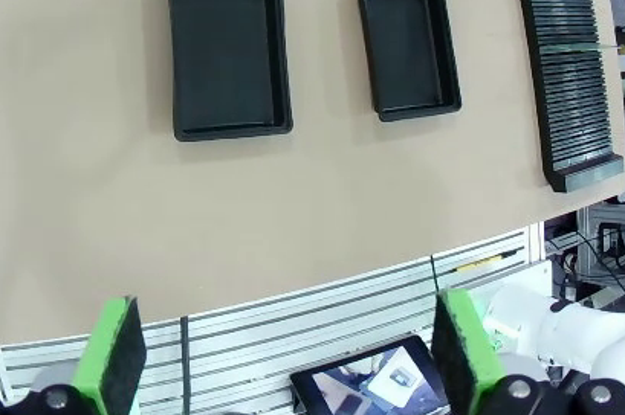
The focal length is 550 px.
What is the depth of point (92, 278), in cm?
57.7
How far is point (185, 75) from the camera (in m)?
0.62
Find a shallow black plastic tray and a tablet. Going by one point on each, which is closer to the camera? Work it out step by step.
Shallow black plastic tray: pixel (231, 92), depth ≈ 64.1 cm
Tablet: pixel (359, 395), depth ≈ 78.6 cm
Depths: 64.1 < 78.6
Closer to the camera: shallow black plastic tray
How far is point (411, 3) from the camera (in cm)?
74.4
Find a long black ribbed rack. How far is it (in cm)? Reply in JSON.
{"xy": [581, 159], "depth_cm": 85.2}
